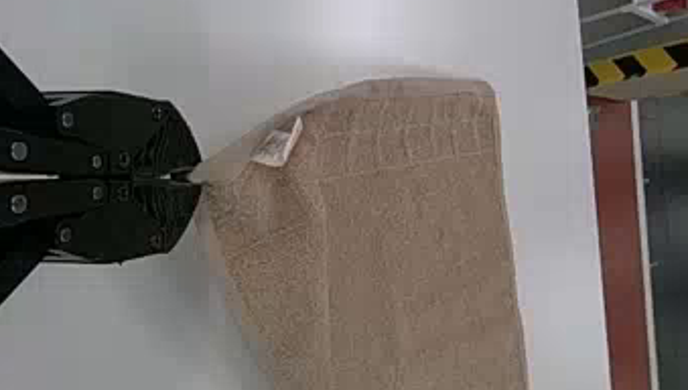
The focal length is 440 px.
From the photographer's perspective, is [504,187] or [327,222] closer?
[327,222]

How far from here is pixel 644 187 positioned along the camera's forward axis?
2.645 m

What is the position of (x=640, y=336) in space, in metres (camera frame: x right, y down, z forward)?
(1.721, 0.820, 2.550)

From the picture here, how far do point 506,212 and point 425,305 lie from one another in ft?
0.432

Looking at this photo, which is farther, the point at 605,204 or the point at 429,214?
the point at 605,204

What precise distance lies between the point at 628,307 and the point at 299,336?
2.785 meters

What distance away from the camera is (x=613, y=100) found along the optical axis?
2.456 metres

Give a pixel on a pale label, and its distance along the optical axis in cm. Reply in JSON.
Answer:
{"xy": [279, 143], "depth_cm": 26.8}

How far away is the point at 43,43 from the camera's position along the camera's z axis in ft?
0.687

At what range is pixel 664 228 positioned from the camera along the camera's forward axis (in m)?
2.817

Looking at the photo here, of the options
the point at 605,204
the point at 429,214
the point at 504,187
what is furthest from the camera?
the point at 605,204

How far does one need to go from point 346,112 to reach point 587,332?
41.5 cm

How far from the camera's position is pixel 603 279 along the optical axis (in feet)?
7.596

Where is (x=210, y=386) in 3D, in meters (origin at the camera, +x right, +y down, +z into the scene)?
(-0.076, 0.109, 0.255)

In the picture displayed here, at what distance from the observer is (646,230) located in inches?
103.79

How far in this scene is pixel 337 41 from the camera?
313 mm

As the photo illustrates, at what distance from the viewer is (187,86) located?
0.250 metres

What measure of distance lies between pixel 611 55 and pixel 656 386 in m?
2.032
